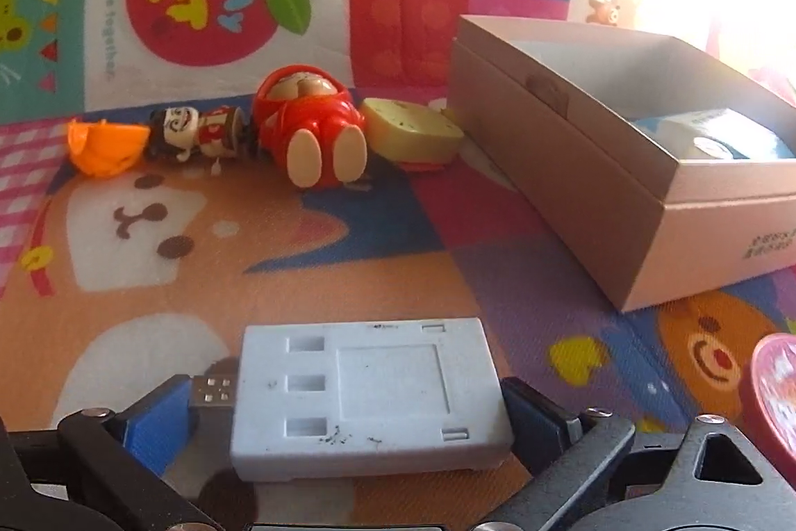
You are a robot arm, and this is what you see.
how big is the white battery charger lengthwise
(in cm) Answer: 7.0
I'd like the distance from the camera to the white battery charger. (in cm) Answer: 13.0
